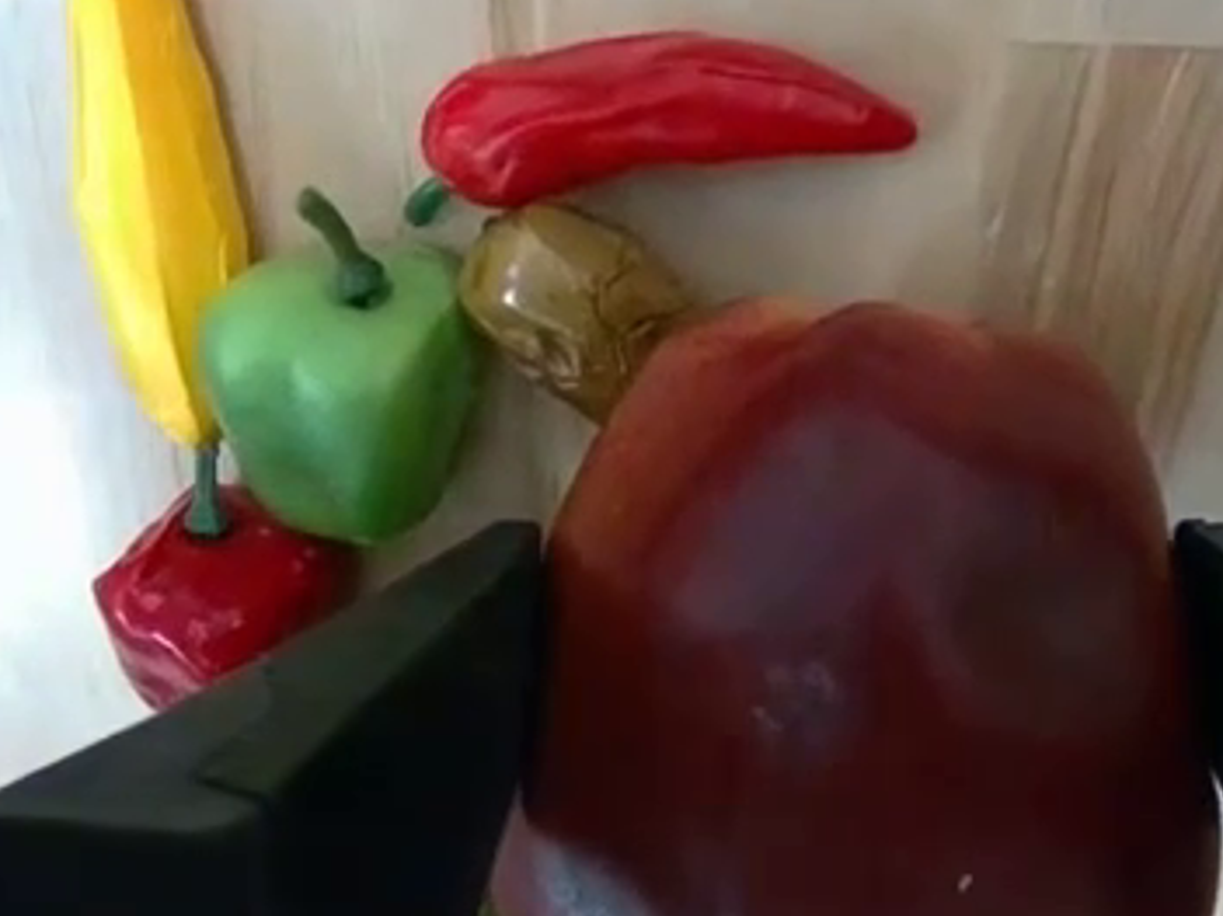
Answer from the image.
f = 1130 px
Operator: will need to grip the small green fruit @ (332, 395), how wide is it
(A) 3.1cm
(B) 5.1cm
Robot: A
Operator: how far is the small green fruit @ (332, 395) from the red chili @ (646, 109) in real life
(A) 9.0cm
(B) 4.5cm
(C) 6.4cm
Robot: B
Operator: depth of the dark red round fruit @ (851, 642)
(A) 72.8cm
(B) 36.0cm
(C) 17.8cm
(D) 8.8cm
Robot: D
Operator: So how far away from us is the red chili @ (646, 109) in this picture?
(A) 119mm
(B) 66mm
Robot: A
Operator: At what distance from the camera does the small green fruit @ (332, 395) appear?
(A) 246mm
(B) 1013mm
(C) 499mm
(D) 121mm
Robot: D
